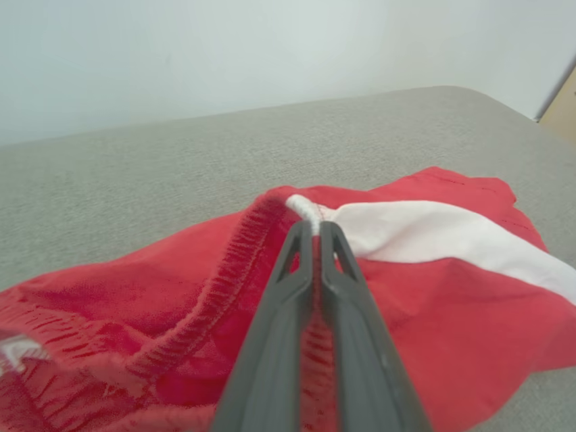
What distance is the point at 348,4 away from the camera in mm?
522

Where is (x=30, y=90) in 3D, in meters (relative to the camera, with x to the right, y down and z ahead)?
(-0.315, -0.153, 0.401)

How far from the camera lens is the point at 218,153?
0.986 feet

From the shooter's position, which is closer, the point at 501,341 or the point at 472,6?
the point at 501,341

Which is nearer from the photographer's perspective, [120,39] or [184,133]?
[184,133]

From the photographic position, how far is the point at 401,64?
0.664 metres

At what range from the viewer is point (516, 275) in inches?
6.16

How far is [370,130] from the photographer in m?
0.371

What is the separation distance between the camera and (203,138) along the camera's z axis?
0.321m

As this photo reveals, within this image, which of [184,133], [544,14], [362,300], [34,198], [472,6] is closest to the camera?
[362,300]

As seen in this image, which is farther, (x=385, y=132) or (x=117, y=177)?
(x=385, y=132)

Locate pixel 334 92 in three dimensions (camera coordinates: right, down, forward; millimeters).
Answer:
(91, -240, 628)

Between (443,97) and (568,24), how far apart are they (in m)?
0.753

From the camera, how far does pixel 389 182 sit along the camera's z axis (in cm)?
29.3

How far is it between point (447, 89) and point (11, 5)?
2.013 feet

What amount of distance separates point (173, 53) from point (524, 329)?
19.21 inches

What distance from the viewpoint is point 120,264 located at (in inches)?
6.84

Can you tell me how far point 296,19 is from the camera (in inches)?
19.69

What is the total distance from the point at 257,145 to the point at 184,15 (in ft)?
0.808

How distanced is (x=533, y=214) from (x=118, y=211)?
1.148 ft

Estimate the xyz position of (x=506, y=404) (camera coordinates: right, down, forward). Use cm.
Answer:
(11.7, 10.2, 17.5)

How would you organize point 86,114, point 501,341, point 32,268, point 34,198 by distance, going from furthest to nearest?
point 86,114, point 34,198, point 32,268, point 501,341

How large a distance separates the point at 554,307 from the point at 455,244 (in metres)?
0.064
